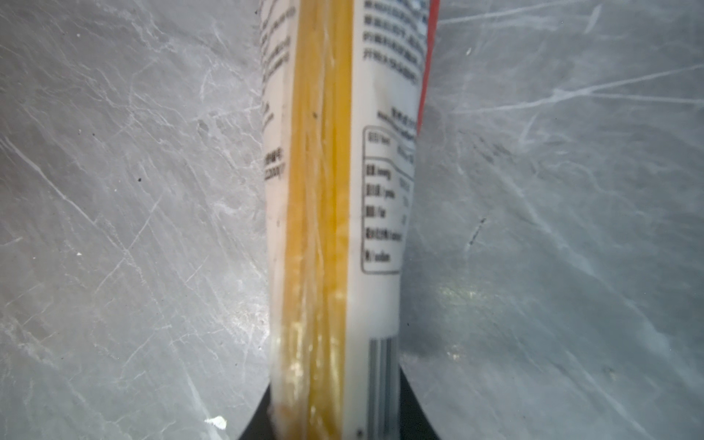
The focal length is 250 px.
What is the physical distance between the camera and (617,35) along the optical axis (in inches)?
4.01

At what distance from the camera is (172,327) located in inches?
5.67

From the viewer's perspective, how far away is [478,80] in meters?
0.111

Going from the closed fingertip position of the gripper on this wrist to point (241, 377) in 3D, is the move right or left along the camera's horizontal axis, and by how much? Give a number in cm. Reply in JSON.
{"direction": "left", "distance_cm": 5.6}

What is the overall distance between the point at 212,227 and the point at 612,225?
190 mm

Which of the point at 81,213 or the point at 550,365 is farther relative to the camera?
the point at 81,213

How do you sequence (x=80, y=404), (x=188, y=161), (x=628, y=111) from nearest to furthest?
1. (x=628, y=111)
2. (x=188, y=161)
3. (x=80, y=404)

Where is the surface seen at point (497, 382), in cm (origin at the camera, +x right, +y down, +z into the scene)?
(7.2, 7.4, 11.5)

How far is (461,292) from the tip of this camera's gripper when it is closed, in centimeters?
6.3

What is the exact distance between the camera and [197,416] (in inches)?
5.67

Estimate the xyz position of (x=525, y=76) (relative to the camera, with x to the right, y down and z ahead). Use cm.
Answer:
(8.0, -5.6, 10.8)

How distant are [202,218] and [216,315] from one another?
2.02 inches

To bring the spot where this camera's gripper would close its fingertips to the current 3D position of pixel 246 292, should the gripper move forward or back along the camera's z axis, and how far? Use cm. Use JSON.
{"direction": "forward", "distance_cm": 4.1}

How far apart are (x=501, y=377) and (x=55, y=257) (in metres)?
0.264

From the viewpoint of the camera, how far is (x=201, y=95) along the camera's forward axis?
134 millimetres

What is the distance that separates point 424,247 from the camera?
0.386 feet

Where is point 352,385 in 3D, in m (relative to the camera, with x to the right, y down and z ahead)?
(0.002, 0.032, 0.050)

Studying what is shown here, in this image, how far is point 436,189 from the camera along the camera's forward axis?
0.379 ft

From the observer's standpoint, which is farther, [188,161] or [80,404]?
[80,404]

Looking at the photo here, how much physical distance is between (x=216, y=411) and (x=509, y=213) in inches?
7.28

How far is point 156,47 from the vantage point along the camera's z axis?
0.138m

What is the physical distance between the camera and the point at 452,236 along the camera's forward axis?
11.6 centimetres

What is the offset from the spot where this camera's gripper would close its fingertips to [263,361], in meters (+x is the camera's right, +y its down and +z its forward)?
(-0.043, 0.025, 0.041)

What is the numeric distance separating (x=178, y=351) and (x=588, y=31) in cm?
25.0

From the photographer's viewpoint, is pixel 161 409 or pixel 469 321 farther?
pixel 161 409

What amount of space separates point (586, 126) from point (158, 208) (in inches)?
8.48

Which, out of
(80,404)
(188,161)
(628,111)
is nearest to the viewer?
(628,111)
